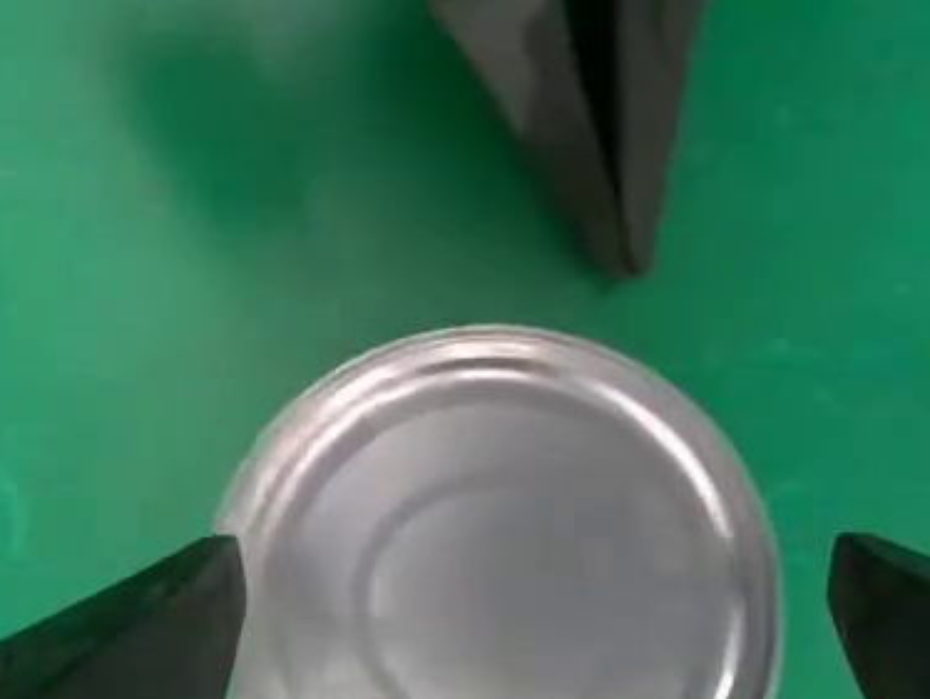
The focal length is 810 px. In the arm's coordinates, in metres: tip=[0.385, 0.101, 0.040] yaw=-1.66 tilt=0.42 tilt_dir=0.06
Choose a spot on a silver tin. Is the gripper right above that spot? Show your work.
Silver tin: pixel (508, 672)
Spot straight below the gripper: (534, 552)
Offset right in the picture ≈ -0.004 m
Offset up in the picture ≈ -0.018 m
Picture right, in the arm's axes = (cos(yaw), sin(yaw)) = (cos(-1.66), sin(-1.66)) = (-0.089, -0.996)
Picture up, in the arm's axes = (-sin(yaw), cos(yaw)) = (0.996, -0.089)
Move = offset right × picture right + offset up × picture up = -0.004 × (-0.089, -0.996) + (-0.018) × (0.996, -0.089) = (-0.018, 0.006) m
Goal = tip + move = (0.385, 0.101) + (-0.018, 0.006) = (0.367, 0.107) m
Length of the move = √((-0.018)² + 0.006²) = 0.019 m
Lined up (within 0.02 m)? 0.019 < 0.02, so yes
